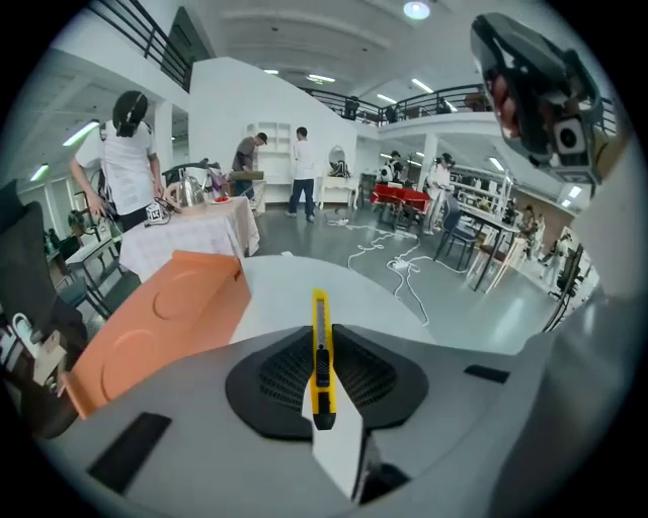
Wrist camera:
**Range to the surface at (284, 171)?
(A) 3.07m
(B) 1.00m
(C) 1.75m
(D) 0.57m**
A

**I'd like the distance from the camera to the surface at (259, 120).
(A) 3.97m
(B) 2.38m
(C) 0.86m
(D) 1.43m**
B

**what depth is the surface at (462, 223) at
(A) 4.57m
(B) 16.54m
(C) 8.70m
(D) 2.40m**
D

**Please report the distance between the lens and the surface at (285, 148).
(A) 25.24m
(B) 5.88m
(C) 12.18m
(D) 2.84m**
D

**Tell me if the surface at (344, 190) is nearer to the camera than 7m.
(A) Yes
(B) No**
A

